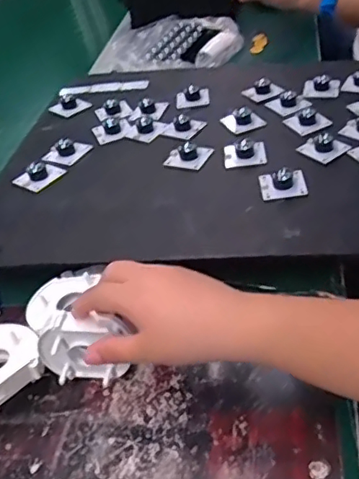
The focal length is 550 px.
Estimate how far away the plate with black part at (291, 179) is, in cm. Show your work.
Edge pixels: (259, 187), (305, 180)
Actual size ≈ 4.6 cm
Size in the image = √((305 - 259)² + (187 - 180)²) = 47 px
Depth = focal length × actual size / size in the image = 550 × 4.6 / 47 = 53.8 cm
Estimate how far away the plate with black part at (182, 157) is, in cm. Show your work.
Edge pixels: (163, 164), (214, 150)
Actual size ≈ 5.9 cm
Size in the image = √((214 - 163)² + (164 - 150)²) = 53 px
Depth = focal length × actual size / size in the image = 550 × 5.9 / 53 = 61.2 cm
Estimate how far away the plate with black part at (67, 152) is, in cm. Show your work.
Edge pixels: (41, 160), (93, 146)
Actual size ≈ 6.2 cm
Size in the image = √((93 - 41)² + (160 - 146)²) = 54 px
Depth = focal length × actual size / size in the image = 550 × 6.2 / 54 = 63.1 cm
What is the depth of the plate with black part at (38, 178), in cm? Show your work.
Edge pixels: (11, 183), (66, 170)
Actual size ≈ 6.3 cm
Size in the image = √((66 - 11)² + (183 - 170)²) = 57 px
Depth = focal length × actual size / size in the image = 550 × 6.3 / 57 = 60.8 cm
